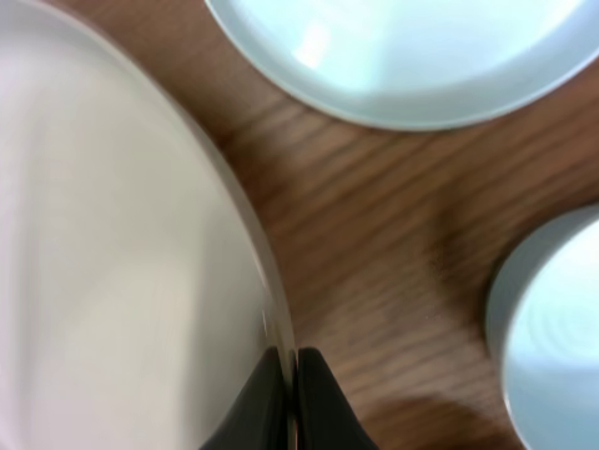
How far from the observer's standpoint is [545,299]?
0.619ft

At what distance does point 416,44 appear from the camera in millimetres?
172

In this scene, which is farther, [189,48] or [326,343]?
[326,343]

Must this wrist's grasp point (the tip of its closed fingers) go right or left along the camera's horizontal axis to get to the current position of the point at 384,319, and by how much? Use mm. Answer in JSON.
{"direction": "right", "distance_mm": 44}

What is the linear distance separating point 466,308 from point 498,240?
35 millimetres

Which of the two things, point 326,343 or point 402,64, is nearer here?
point 402,64

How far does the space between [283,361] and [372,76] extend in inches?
5.24

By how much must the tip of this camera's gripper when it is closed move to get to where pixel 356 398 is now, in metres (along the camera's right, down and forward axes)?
(0.031, 0.052, 0.109)

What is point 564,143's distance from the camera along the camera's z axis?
17.7 centimetres

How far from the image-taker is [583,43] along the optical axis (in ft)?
0.537

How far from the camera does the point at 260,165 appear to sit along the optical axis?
185 mm

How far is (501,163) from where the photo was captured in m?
0.180

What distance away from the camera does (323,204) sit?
187 mm

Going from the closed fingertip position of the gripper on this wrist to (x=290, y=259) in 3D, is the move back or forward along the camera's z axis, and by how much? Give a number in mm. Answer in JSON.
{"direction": "forward", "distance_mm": 98}

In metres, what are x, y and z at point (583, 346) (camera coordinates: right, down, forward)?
(0.133, 0.057, 0.192)

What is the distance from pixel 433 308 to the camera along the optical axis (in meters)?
0.193

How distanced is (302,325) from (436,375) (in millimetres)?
70

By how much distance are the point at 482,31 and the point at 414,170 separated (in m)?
0.063

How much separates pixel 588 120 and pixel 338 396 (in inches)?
6.84

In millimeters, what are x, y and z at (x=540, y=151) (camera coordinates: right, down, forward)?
(105, -32, 178)

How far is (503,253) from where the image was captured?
0.187 m

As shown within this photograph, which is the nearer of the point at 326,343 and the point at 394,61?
the point at 394,61

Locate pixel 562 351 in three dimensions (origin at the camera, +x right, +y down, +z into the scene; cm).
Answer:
(12.3, 6.0, 19.3)

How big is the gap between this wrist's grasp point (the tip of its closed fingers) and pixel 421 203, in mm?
116

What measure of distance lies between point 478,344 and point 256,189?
0.422 feet
